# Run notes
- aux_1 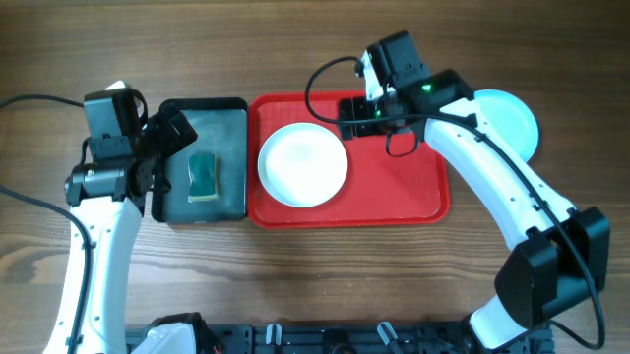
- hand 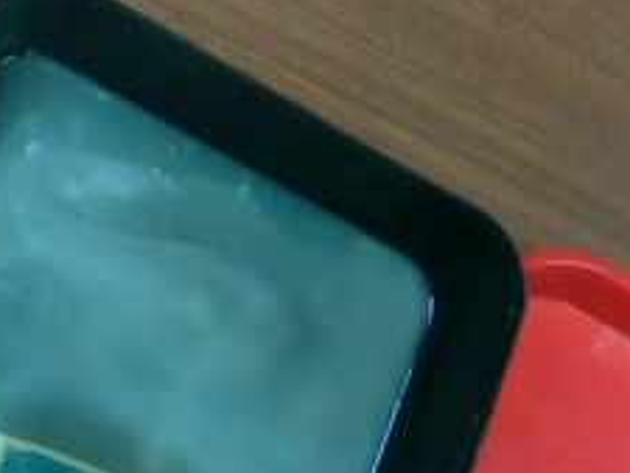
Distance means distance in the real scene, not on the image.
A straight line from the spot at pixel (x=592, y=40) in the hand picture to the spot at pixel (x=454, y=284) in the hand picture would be 13 centimeters long.
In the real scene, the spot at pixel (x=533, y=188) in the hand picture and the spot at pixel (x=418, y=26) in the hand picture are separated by 7 centimeters, point to point.
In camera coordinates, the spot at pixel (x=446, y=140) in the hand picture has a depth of 35 centimeters.
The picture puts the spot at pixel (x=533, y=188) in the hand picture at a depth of 37 centimeters.
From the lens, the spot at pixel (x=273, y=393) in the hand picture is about 30 centimeters away.
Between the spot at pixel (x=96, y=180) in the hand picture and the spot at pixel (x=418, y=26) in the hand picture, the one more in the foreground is the spot at pixel (x=96, y=180) in the hand picture.
